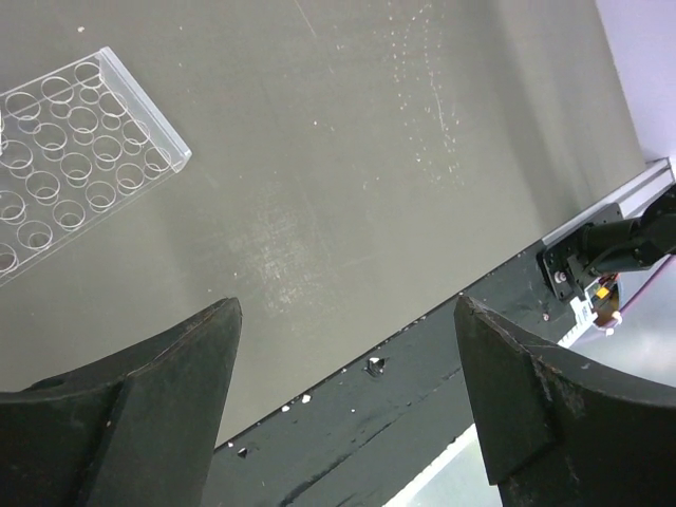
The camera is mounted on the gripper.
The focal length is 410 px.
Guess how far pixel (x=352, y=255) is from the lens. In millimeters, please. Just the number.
347
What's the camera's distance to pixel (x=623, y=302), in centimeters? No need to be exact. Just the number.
56
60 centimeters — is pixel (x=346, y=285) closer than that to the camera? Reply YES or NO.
YES.
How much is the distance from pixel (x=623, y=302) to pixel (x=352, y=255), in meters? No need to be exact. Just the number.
0.44
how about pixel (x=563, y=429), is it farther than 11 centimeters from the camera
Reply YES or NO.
NO.
